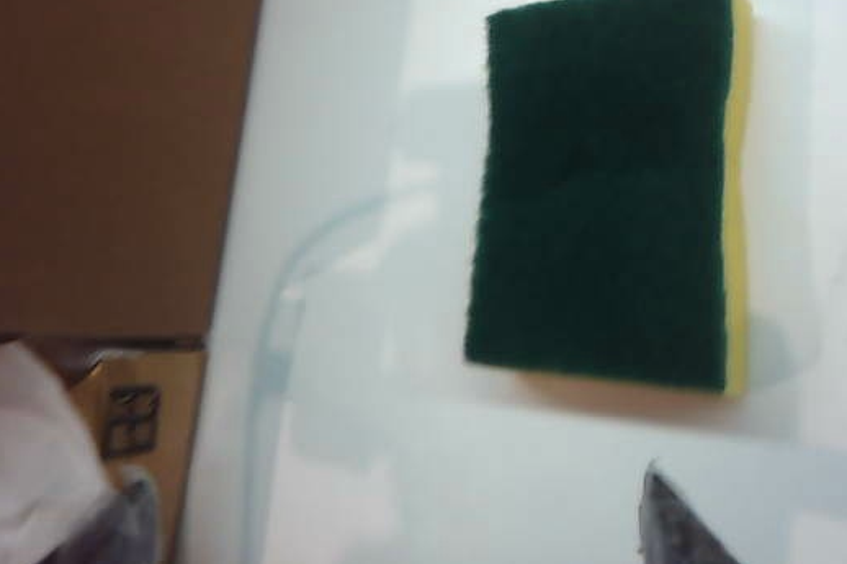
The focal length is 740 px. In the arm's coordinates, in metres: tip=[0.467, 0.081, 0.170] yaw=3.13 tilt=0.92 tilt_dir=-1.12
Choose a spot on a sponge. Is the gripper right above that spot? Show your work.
Sponge: pixel (612, 203)
Spot straight below the gripper: (680, 433)
Error right in the image ≈ -0.006 m
Error up in the image ≈ 0.058 m
Image right, in the arm's axes = (cos(yaw), sin(yaw)) = (cos(3.13), sin(3.13)) = (-1.000, 0.012)
Image up, in the arm's axes = (-sin(yaw), cos(yaw)) = (-0.012, -1.000)
Move = error right × image right + error up × image up = -0.006 × (-1.000, 0.012) + 0.058 × (-0.012, -1.000) = (0.005, -0.058) m
New position = tip + move = (0.467, 0.081) + (0.005, -0.058) = (0.472, 0.023) m
Length of the move = √(0.005² + (-0.058)²) = 0.058 m
Lined up (within 0.02 m)? 0.058 ≥ 0.02, so no
